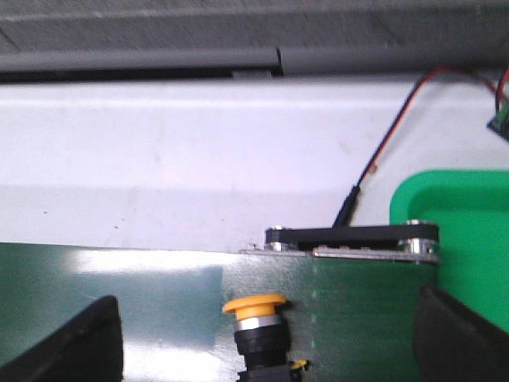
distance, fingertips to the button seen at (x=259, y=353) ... 15 cm
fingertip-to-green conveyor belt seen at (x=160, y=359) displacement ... Left by 7 cm, then down by 12 cm, then forward by 13 cm
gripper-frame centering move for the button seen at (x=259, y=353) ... Left by 1 cm, then down by 10 cm
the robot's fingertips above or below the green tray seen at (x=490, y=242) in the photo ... Below
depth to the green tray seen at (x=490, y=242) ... 34 cm
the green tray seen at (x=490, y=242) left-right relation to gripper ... Right
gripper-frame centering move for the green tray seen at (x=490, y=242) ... Right by 17 cm, then down by 7 cm
